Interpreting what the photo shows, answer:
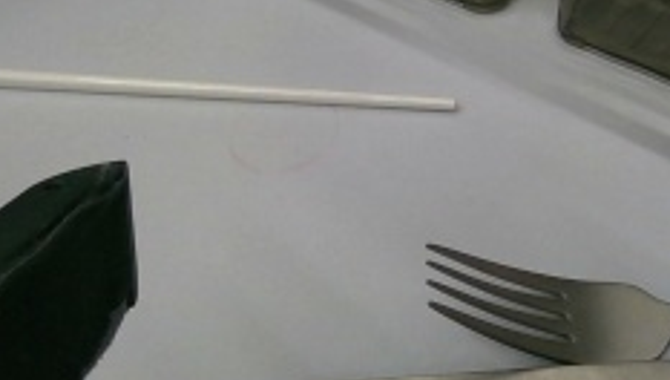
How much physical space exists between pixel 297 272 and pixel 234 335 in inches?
0.96

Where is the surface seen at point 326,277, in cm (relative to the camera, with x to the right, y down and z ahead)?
(-0.2, 2.4, 18.0)

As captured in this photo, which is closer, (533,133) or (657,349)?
(657,349)

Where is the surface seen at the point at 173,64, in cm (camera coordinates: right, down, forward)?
(-6.6, -5.2, 25.9)

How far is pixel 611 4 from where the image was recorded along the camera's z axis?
0.200 metres

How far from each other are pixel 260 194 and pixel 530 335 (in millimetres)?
94

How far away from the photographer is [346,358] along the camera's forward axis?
0.164 meters

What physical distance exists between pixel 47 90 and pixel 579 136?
0.696ft

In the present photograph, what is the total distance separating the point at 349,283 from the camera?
17.8cm

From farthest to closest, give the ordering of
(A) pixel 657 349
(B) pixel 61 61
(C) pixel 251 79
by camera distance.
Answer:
(B) pixel 61 61
(C) pixel 251 79
(A) pixel 657 349

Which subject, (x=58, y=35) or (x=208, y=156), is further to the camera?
(x=58, y=35)

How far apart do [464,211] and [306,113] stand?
0.072 meters

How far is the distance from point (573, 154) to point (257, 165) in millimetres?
103

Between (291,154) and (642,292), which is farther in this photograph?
(291,154)

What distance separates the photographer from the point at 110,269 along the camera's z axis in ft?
0.263

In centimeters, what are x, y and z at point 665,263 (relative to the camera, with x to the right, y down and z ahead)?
(8.8, 1.9, 16.3)

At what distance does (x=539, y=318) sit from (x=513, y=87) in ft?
0.290

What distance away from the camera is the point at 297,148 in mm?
215

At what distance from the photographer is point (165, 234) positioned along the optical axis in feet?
0.662

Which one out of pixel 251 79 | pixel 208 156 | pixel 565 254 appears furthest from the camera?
pixel 251 79

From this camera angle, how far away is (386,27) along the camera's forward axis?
249mm

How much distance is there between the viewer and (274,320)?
0.175m

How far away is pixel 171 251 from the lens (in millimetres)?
197
